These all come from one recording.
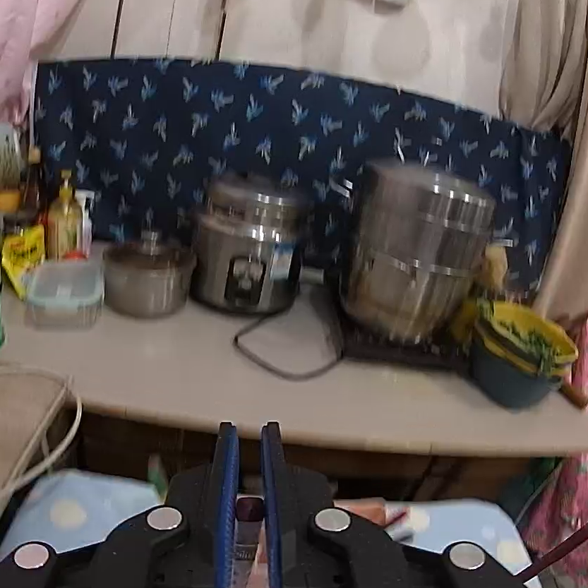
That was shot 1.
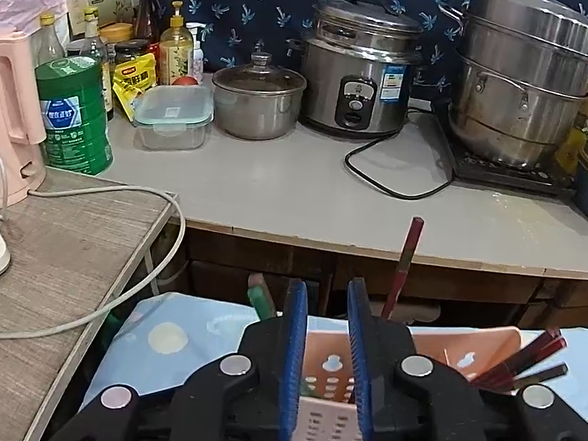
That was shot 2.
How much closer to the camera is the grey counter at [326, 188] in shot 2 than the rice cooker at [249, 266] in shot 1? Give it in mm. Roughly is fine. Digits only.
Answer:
183
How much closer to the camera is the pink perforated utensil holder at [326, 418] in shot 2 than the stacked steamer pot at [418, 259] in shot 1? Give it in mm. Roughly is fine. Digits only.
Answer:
474
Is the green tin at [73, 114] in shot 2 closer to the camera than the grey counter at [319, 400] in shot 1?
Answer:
Yes.
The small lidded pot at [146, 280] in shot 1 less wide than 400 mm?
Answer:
Yes.
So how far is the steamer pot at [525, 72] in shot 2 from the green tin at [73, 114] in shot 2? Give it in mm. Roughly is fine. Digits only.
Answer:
747
